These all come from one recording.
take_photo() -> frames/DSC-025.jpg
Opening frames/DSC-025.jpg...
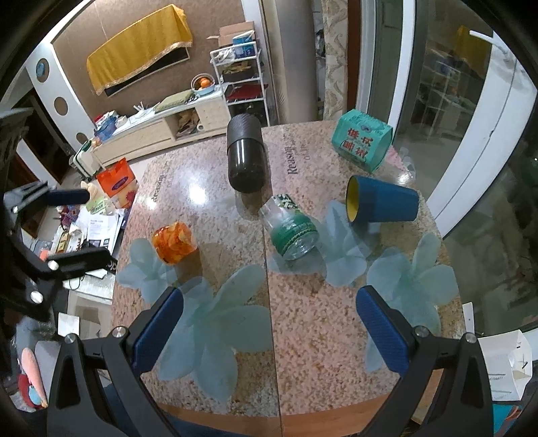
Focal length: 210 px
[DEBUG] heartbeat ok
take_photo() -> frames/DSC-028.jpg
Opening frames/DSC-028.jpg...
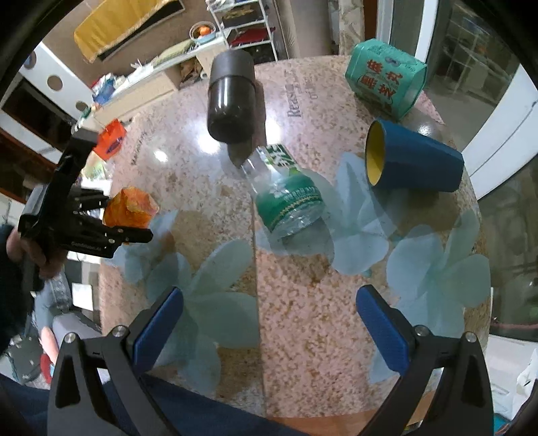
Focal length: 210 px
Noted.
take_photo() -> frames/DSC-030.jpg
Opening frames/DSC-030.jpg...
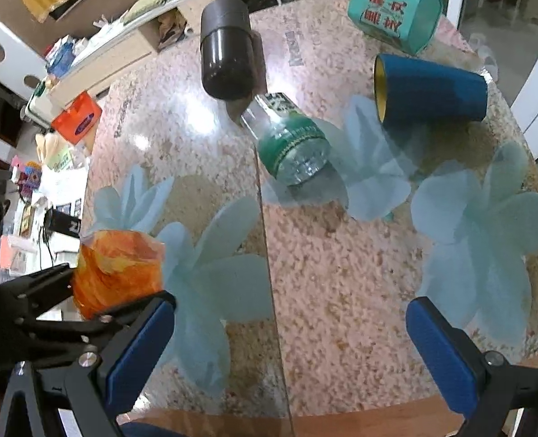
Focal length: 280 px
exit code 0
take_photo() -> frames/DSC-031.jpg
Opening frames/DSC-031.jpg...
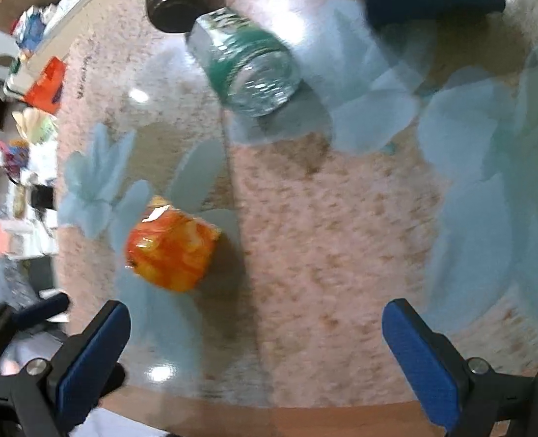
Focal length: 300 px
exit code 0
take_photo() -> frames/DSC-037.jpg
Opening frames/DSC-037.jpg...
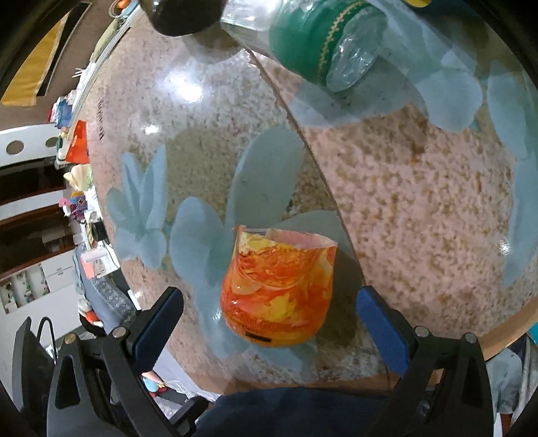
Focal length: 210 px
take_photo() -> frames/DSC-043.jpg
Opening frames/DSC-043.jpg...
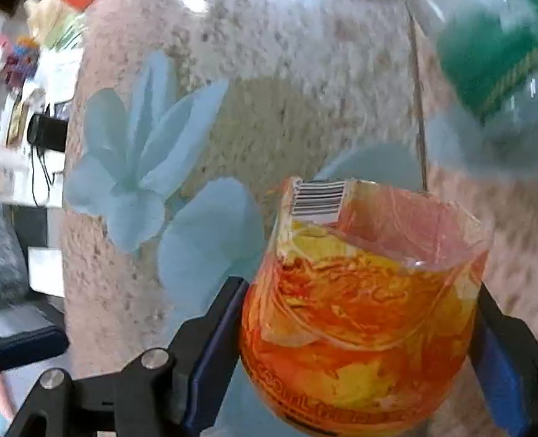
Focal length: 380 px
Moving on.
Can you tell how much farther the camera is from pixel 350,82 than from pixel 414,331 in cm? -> 10.9 centimeters more distance.
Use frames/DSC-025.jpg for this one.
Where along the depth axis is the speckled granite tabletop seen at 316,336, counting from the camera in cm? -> I'd say 25.0 centimeters.
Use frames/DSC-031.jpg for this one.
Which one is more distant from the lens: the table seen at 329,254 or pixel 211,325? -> Pixel 211,325 is more distant.
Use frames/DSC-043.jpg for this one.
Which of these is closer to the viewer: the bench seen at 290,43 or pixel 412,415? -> Should be pixel 412,415.
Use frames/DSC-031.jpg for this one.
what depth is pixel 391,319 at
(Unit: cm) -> 10.4 centimeters, roughly.
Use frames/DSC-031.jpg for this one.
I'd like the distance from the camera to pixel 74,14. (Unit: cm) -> I'd say 129.8 centimeters.
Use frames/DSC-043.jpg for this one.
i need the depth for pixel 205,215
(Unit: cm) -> Looks like 24.2 centimeters.
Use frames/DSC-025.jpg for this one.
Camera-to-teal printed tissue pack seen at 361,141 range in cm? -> Close to 31.6 centimeters.
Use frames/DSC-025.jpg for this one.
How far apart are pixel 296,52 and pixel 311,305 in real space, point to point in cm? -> Roughly 152.2 centimeters in a straight line.
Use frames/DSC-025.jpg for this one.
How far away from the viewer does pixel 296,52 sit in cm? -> Roughly 102.8 centimeters.
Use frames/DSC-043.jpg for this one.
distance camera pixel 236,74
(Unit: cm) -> Pixel 236,74 sits about 23.5 centimeters away.
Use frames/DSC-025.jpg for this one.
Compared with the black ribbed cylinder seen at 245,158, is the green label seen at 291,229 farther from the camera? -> No
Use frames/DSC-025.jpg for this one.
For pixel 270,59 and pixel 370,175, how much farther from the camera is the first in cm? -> 76.3 centimeters farther.
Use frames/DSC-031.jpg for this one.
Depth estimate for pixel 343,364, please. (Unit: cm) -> 19.5 centimeters.
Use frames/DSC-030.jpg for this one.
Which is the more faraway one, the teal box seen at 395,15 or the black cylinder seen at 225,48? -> The black cylinder.
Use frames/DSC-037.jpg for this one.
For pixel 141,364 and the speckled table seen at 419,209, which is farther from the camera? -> The speckled table seen at 419,209 is further away.
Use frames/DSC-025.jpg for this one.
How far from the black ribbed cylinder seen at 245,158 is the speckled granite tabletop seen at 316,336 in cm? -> Somewhere around 30.5 centimeters.
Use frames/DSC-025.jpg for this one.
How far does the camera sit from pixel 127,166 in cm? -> It's 74.2 centimeters away.
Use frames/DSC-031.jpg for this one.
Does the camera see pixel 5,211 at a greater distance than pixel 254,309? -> Yes
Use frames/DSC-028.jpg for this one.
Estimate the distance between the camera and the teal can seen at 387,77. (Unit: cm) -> Its depth is about 17.4 centimeters.
